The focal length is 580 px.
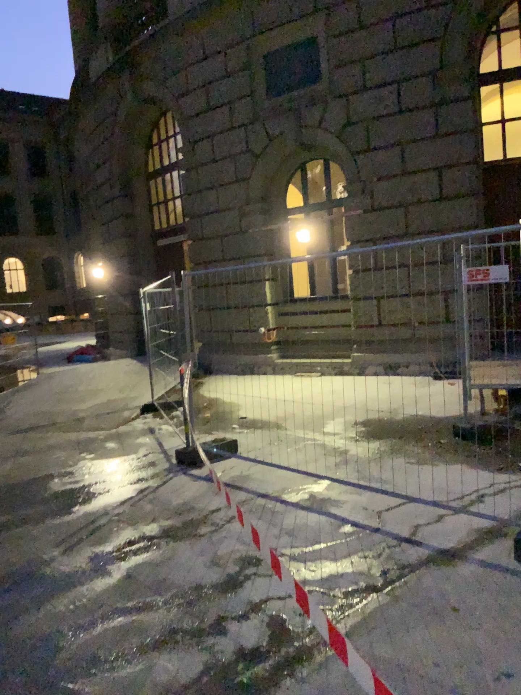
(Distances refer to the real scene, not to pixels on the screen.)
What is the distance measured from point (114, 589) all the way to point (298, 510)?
1.52 meters

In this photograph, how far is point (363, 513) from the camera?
167 inches

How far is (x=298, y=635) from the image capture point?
9.16 feet

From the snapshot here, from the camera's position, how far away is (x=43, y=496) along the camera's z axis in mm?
4969

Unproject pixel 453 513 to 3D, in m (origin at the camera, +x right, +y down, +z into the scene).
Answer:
(1.39, 1.24, 4.14)

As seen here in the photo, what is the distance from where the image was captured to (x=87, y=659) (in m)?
2.70

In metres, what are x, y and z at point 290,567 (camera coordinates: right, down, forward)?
(0.19, 1.37, 3.46)

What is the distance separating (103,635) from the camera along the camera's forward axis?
9.50 ft

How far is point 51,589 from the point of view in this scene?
339cm

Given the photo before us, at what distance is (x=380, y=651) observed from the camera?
2.57m

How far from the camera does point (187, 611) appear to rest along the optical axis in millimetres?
3076

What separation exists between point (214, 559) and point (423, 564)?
128cm

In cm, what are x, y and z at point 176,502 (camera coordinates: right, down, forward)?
(-67, 132, 468)

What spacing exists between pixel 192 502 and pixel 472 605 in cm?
237

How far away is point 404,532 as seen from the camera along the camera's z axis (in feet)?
12.7
